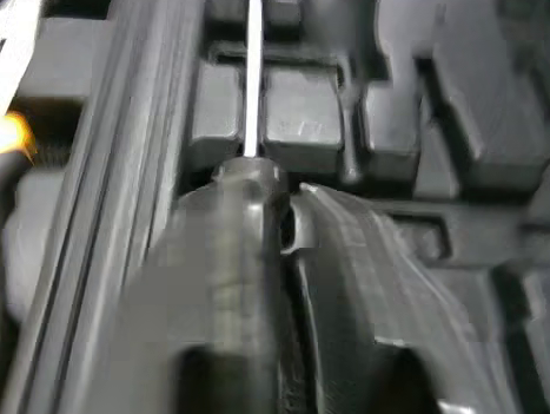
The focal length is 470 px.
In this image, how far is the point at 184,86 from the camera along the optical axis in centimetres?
12.3

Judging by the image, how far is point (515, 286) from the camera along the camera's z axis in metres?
0.108

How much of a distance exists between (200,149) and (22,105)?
51mm

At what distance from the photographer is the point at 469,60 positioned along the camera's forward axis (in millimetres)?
147

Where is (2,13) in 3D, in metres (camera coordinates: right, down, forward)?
(-0.086, -0.061, 0.140)

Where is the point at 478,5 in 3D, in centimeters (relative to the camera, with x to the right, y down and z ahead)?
(7.1, -7.1, 16.6)

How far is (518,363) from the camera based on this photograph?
0.327ft

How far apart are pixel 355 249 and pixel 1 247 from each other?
0.078 metres

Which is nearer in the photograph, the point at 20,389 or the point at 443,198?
the point at 20,389

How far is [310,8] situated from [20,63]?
9.4 centimetres

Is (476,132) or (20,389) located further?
(476,132)

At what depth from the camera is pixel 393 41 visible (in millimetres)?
149

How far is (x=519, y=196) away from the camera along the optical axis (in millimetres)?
127

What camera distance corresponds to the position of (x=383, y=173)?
124 mm

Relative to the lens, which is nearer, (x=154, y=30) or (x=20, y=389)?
(x=20, y=389)

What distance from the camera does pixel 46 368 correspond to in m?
0.084

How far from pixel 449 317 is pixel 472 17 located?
0.137m

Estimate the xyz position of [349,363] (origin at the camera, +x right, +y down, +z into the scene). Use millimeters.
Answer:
(9, 20, 58)

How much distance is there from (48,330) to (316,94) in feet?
0.295

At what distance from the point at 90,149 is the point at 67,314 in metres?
0.042

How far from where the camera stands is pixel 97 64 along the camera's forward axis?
12.8 centimetres
